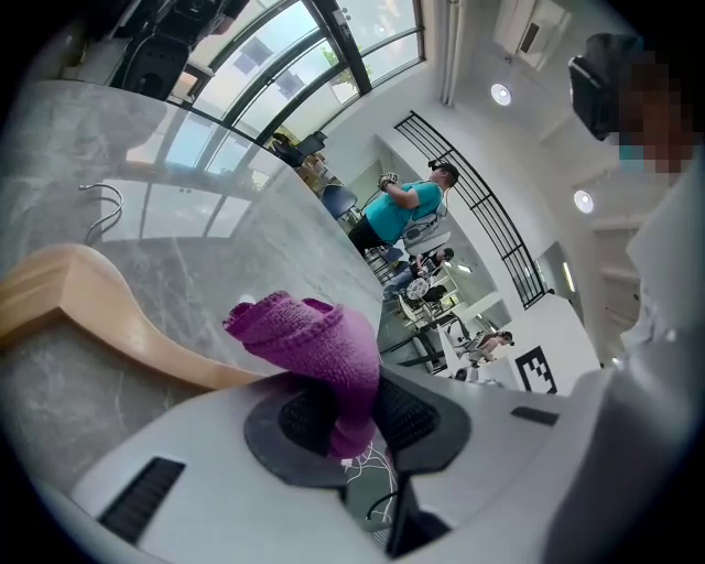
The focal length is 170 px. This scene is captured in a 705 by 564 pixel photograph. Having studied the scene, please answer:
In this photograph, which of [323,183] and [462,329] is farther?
[323,183]

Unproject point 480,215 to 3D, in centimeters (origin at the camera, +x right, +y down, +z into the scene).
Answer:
(333.4, -172.4, 350.5)

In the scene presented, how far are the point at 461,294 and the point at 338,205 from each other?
227.12 inches

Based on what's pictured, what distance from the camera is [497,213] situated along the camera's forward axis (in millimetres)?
3343

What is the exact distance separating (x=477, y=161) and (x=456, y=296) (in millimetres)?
4439

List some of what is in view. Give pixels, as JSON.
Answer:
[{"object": "teal shirt", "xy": [401, 209]}, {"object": "cloth", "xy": [314, 335]}]

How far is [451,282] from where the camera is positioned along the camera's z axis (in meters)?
5.757

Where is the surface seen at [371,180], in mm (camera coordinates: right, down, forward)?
(714, -3647, 5391)

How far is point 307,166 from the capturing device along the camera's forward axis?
9.923 ft

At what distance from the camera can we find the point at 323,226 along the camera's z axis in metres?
0.466

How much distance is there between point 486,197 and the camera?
10.999 feet

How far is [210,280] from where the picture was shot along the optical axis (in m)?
0.122

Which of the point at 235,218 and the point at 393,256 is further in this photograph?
the point at 393,256

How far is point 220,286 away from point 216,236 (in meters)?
0.067

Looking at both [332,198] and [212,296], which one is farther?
[332,198]

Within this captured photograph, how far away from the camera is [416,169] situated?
3.667 metres

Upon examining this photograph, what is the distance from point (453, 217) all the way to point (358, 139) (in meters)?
3.220

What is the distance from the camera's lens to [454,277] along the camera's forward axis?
5746 mm
